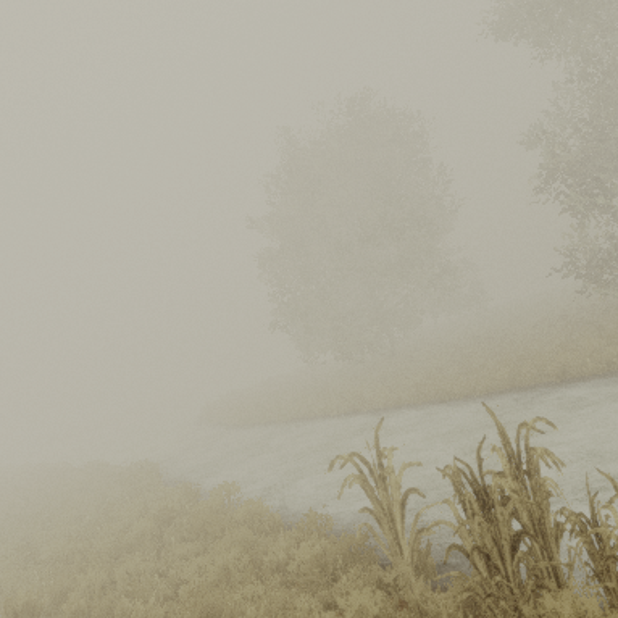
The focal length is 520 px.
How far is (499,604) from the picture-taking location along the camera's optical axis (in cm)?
473

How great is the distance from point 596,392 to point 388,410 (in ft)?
23.2

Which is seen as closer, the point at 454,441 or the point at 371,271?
the point at 454,441

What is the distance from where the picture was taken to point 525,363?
16277 millimetres

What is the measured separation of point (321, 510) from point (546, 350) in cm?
1143

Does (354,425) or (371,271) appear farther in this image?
(371,271)

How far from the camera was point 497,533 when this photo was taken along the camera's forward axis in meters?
4.80

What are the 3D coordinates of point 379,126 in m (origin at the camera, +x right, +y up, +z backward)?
(3.87, 9.96, -27.95)

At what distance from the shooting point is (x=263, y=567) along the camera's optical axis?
6924mm

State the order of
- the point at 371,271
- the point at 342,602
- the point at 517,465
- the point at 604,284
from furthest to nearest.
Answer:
the point at 371,271
the point at 604,284
the point at 342,602
the point at 517,465

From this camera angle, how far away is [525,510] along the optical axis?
499 cm

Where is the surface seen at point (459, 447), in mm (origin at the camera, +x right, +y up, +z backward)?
(3375, -3119, -11771)

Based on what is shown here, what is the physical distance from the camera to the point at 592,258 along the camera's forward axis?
67.3 ft

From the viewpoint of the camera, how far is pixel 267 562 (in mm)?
7513

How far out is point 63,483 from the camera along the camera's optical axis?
19697 mm

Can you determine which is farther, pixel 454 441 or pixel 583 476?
pixel 454 441

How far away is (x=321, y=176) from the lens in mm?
28551

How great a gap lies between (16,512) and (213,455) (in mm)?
7079

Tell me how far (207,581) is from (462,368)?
45.9 feet

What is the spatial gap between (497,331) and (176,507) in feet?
66.9

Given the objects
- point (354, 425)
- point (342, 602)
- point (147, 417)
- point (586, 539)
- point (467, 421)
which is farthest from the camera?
point (147, 417)

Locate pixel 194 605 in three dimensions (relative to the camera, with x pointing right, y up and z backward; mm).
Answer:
(-1398, -3612, -6385)

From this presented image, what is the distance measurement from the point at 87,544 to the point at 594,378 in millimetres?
12694
